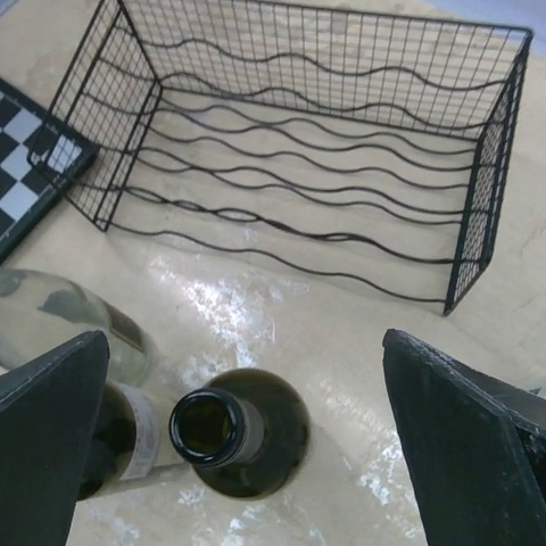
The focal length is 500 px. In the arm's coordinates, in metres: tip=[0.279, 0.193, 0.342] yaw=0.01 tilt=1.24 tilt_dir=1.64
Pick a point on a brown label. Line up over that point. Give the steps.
Brown label: at (125, 329)
Spot straight below the gripper: (276, 423)
Gap right in the picture ≈ -0.138 m
Gap up in the picture ≈ 0.097 m
Picture right, in the arm's axes = (cos(yaw), sin(yaw)) = (cos(0.01), sin(0.01)) = (1.000, 0.010)
Picture up, in the arm's axes = (-sin(yaw), cos(yaw)) = (-0.010, 1.000)
Move = gap right · picture right + gap up · picture up = -0.138 · (1.000, 0.010) + 0.097 · (-0.010, 1.000) = (-0.139, 0.096) m
Goal = tip + move = (0.279, 0.193) + (-0.139, 0.096) = (0.140, 0.289) m
Length of the move = √((-0.139)² + 0.096²) = 0.169 m
Lined up to begin with (within 0.02 m)? 0.169 ≥ 0.02, so no
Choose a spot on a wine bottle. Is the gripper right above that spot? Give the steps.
Wine bottle: at (132, 449)
Spot straight below the gripper: (276, 423)
Gap right in the picture ≈ -0.087 m
Gap up in the picture ≈ -0.010 m
Picture right, in the arm's axes = (cos(yaw), sin(yaw)) = (cos(0.01), sin(0.01)) = (1.000, 0.010)
Picture up, in the arm's axes = (-sin(yaw), cos(yaw)) = (-0.010, 1.000)
Move = gap right · picture right + gap up · picture up = -0.087 · (1.000, 0.010) + (-0.010) · (-0.010, 1.000) = (-0.087, -0.011) m
Goal = tip + move = (0.279, 0.193) + (-0.087, -0.011) = (0.192, 0.182) m
Length of the move = √((-0.087)² + (-0.011)²) = 0.088 m
Lined up (within 0.02 m)? 0.088 ≥ 0.02, so no
